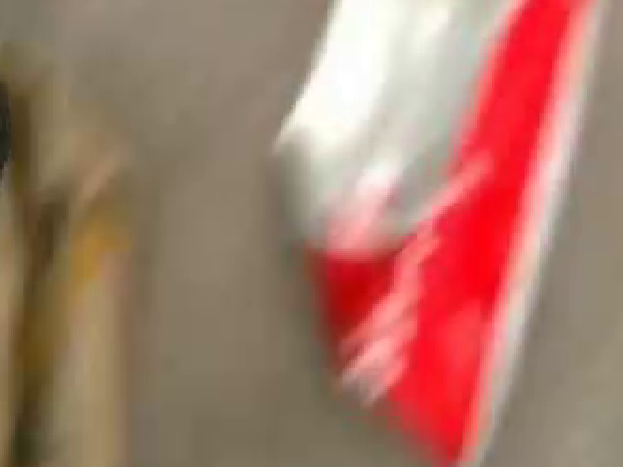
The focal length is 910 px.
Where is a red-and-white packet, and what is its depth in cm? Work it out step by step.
Pixel: (426, 137)
Opposite edges: (281, 134), (556, 208)
Span in the image = √((556 − 281)² + (208 − 134)²) = 285 px
True span ≈ 10.4 cm
Distance from the camera = focal length × true span / span in the image = 910 × 10.4 / 285 = 33.2 cm
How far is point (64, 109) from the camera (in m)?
0.318
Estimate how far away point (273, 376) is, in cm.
32.1
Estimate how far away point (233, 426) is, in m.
0.315
